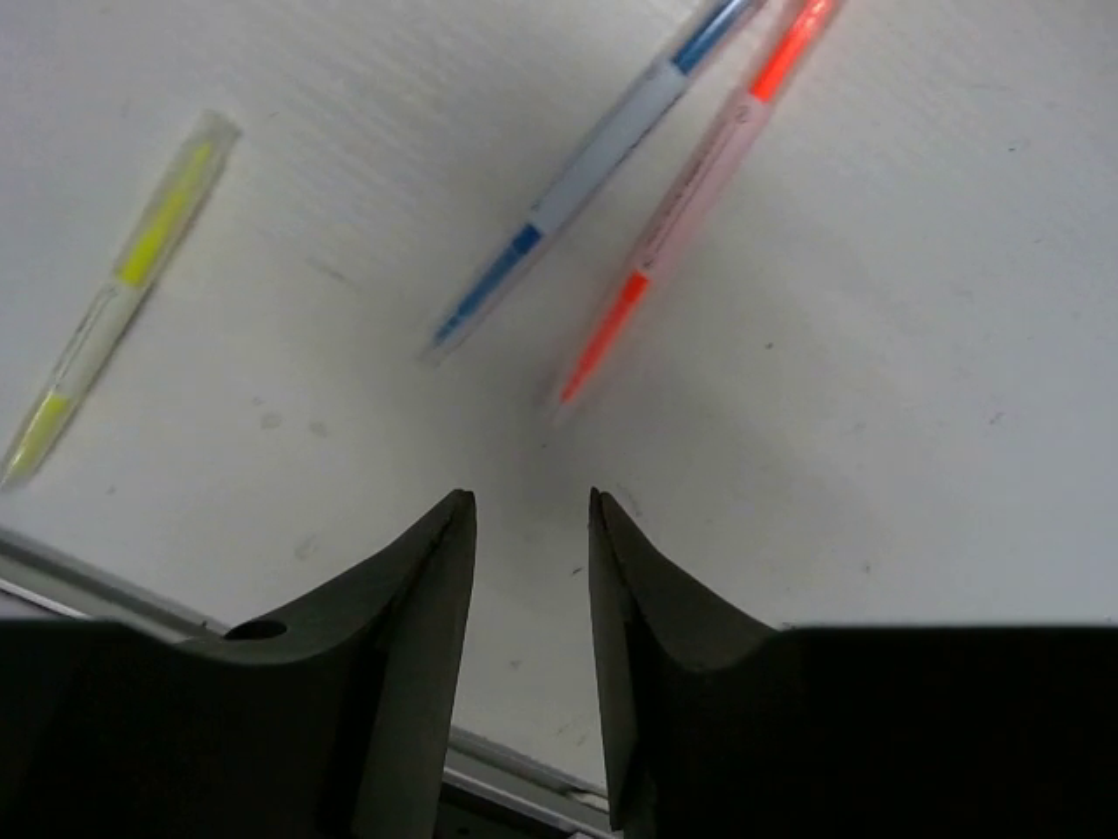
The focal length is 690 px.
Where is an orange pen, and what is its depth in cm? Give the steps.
Location: (727, 140)
Edges: (673, 186), (710, 210)
Size in pixels = sqrt((710 - 673)^2 + (210 - 186)^2) = 44 px
Real size: about 1.1 cm
Distance = focal length * real size / size in pixels = 690 * 1.1 / 44 = 17.3 cm
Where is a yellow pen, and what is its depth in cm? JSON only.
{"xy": [177, 201], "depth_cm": 17.8}
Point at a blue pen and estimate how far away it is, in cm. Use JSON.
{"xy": [673, 70], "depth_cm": 15.9}
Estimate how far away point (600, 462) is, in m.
0.219
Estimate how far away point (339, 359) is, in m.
0.202
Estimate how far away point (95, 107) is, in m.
0.167
